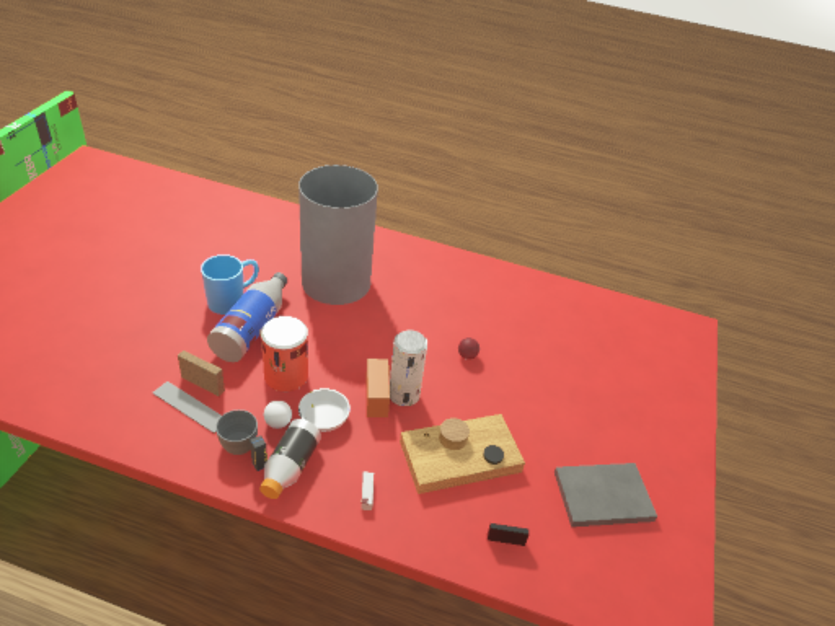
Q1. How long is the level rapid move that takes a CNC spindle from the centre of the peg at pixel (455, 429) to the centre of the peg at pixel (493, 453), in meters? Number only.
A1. 0.07

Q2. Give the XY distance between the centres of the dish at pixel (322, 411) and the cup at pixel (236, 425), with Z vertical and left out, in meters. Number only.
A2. 0.14

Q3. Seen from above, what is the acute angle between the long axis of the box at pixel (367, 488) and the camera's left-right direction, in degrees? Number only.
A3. 89

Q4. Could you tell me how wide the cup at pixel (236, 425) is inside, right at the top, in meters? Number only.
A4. 0.06

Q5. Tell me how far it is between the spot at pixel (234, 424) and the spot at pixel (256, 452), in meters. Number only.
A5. 0.09

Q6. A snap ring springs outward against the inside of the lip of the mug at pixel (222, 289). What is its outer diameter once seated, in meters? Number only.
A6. 0.07

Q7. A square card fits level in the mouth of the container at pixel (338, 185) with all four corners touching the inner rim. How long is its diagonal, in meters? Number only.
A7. 0.14

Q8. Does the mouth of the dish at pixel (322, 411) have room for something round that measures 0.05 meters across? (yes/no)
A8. yes

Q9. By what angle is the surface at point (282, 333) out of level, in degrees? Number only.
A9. 0

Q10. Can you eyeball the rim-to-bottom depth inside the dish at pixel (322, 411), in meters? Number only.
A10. 0.02

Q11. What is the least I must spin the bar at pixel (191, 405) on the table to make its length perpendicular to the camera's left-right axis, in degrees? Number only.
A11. 62

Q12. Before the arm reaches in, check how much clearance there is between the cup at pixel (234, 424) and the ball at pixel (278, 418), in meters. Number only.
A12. 0.02

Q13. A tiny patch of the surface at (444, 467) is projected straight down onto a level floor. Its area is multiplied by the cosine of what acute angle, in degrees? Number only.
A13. 0

